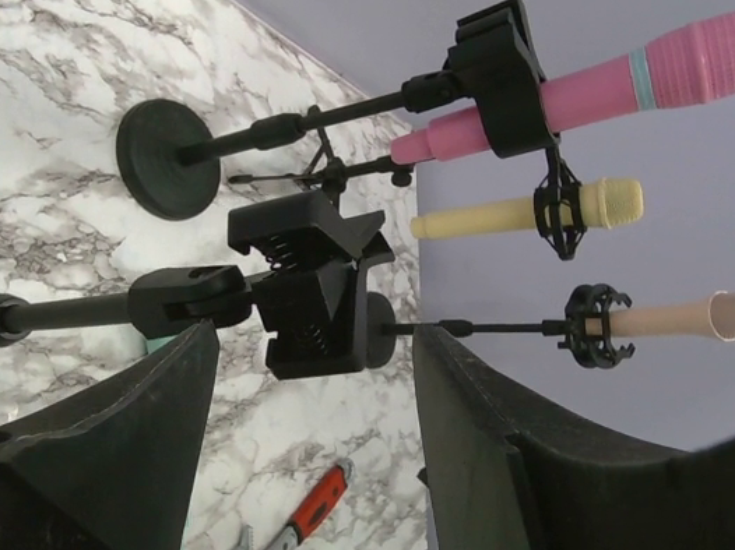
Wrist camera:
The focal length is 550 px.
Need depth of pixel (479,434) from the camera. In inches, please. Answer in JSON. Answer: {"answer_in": 3.3}
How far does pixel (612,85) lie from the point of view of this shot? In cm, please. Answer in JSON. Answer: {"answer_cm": 32.6}
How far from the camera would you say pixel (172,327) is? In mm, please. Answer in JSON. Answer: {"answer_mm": 165}
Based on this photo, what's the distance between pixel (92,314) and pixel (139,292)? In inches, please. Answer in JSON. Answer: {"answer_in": 1.6}
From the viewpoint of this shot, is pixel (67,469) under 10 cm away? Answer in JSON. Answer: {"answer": true}
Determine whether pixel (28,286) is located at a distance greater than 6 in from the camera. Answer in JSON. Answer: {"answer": true}
